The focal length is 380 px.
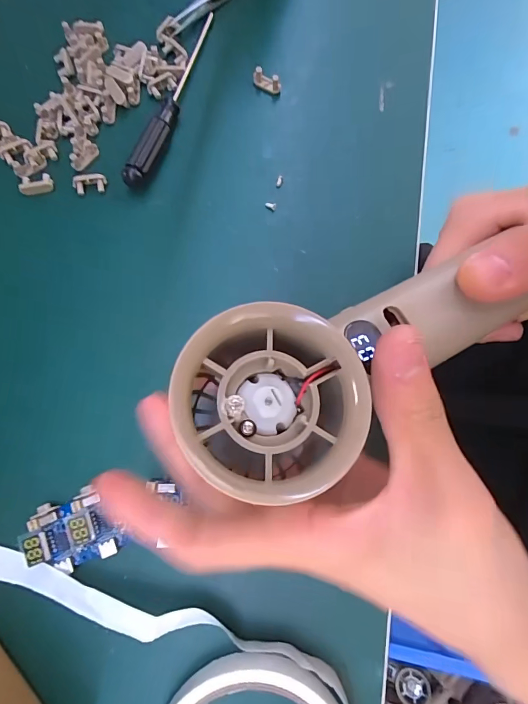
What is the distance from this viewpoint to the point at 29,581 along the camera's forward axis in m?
0.186

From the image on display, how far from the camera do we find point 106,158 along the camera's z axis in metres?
0.237

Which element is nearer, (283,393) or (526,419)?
(283,393)

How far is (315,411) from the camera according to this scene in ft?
0.387

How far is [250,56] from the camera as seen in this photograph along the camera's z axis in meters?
0.253

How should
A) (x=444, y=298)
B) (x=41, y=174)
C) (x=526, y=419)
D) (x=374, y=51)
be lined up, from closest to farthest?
(x=444, y=298)
(x=41, y=174)
(x=374, y=51)
(x=526, y=419)

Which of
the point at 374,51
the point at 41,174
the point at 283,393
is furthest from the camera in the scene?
the point at 374,51

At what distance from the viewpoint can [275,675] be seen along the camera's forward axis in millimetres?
164

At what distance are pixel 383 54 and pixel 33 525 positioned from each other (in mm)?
343

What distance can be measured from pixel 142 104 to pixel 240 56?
7.2 centimetres

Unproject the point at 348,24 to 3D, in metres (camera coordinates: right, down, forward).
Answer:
(0.056, -0.219, 0.257)

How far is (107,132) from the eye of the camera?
0.786ft

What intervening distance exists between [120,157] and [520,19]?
1732 mm

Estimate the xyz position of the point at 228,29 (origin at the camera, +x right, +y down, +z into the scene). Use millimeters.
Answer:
(-23, -212, 253)

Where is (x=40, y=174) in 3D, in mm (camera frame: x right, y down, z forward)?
(-132, -105, 228)

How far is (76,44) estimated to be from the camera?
0.246m

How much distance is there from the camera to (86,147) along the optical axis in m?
0.232

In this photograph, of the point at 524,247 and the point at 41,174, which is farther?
the point at 41,174

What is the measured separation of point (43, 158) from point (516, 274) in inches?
10.20

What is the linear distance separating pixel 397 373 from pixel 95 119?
0.788 ft

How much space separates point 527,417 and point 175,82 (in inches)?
13.28

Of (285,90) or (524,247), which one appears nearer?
(524,247)

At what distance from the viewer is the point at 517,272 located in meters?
0.134
